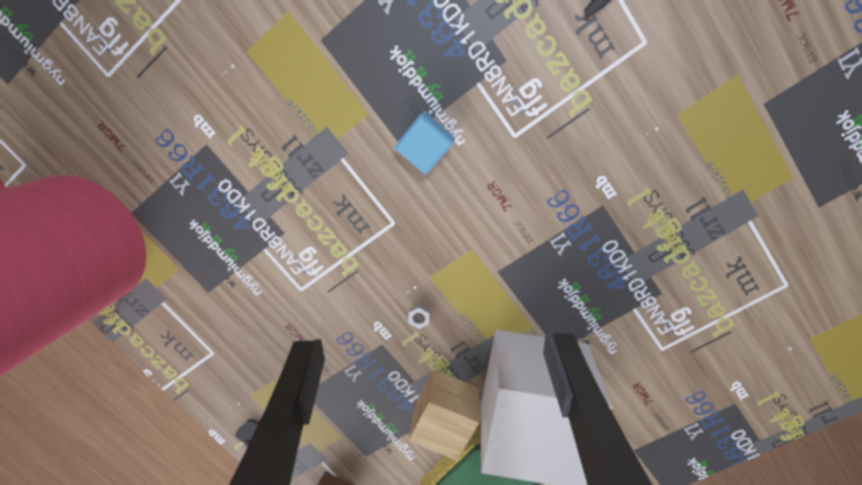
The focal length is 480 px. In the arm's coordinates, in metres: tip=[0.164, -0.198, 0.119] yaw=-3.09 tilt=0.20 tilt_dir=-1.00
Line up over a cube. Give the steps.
Cube: at (424, 143)
Where the gripper would land: (454, 211)
Gap right in the picture ~ -0.015 m
Gap up in the picture ~ 0.043 m
Picture right, in the arm's axes = (cos(yaw), sin(yaw)) = (cos(-3.09), sin(-3.09)) = (-0.999, -0.052)
Picture up, in the arm's axes = (-sin(yaw), cos(yaw)) = (0.052, -0.999)
Move = gap right * picture right + gap up * picture up = -0.015 * (-0.999, -0.052) + 0.043 * (0.052, -0.999) = (0.017, -0.042) m
New position = tip + move = (0.164, -0.198) + (0.017, -0.042) = (0.181, -0.240) m
Length of the move = sqrt(0.017**2 + (-0.042)**2) = 0.045 m
Already lined up (within 0.02 m)? 0.045 >= 0.02, so no
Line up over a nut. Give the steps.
Nut: at (418, 321)
Where the gripper would land: (454, 211)
Gap right in the picture ~ -0.024 m
Gap up in the picture ~ -0.072 m
Picture right, in the arm's axes = (cos(yaw), sin(yaw)) = (cos(-3.09), sin(-3.09)) = (-0.999, -0.052)
Picture up, in the arm's axes = (-sin(yaw), cos(yaw)) = (0.052, -0.999)
Move = gap right * picture right + gap up * picture up = -0.024 * (-0.999, -0.052) + (-0.072) * (0.052, -0.999) = (0.020, 0.073) m
New position = tip + move = (0.164, -0.198) + (0.020, 0.073) = (0.184, -0.125) m
Length of the move = sqrt(0.020**2 + 0.073**2) = 0.076 m
Already lined up (within 0.02 m)? 0.076 >= 0.02, so no
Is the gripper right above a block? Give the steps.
Block: at (527, 415)
Where the gripper would land: (454, 211)
Gap right in the picture ~ 0.040 m
Gap up in the picture ~ -0.094 m
Picture right, in the arm's axes = (cos(yaw), sin(yaw)) = (cos(-3.09), sin(-3.09)) = (-0.999, -0.052)
Picture up, in the arm's axes = (-sin(yaw), cos(yaw)) = (0.052, -0.999)
Move = gap right * picture right + gap up * picture up = 0.040 * (-0.999, -0.052) + (-0.094) * (0.052, -0.999) = (-0.045, 0.092) m
New position = tip + move = (0.164, -0.198) + (-0.045, 0.092) = (0.119, -0.106) m
Length of the move = sqrt((-0.045)**2 + 0.092**2) = 0.102 m
Lined up (within 0.02 m)? 0.102 >= 0.02, so no
